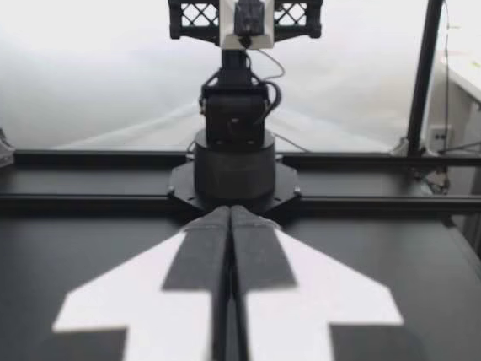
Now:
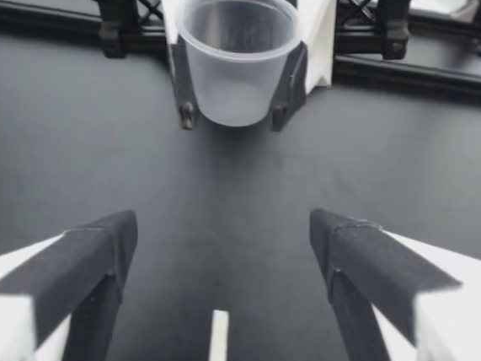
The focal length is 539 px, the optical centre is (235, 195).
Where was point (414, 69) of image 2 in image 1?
[362, 199]
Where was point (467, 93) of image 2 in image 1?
[405, 210]
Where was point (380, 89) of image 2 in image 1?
[338, 217]
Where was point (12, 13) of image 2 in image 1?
[66, 201]
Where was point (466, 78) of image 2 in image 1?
[401, 199]
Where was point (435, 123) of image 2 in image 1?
[380, 236]
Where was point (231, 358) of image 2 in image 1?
out of view
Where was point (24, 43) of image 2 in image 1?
[77, 222]
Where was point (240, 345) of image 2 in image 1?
out of view
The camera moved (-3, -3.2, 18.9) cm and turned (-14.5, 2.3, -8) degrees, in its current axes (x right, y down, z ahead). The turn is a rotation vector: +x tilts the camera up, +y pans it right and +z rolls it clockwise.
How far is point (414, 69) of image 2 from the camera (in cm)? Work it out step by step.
Match in image 1: (362, 199)
Lens distortion: small
With the camera's turn undone = (362, 199) rotated by (14.5, -2.3, 8) degrees = (350, 78)
Shift in x = 350 - 414 = -64 px
Pixels from centre = 350 - 235 = 115 px
Depth = (focal length · move right - pixels from centre · move ahead) / shift = (539 · (-3) - 115 · 18.9) / (-64) = (-1617 - 2173.5) / (-64) = -3790.5 / (-64) = 59.2 cm
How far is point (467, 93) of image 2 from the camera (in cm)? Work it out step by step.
Match in image 1: (405, 210)
Lens distortion: small
With the camera's turn undone = (405, 210) rotated by (14.5, -2.3, 8) degrees = (390, 95)
Shift in x = 390 - 467 = -77 px
Pixels from centre = 390 - 235 = 155 px
Depth = (focal length · move right - pixels from centre · move ahead) / shift = (539 · (-3) - 155 · 18.9) / (-77) = (-1617 - 2929.5) / (-77) = -4546.5 / (-77) = 59.0 cm
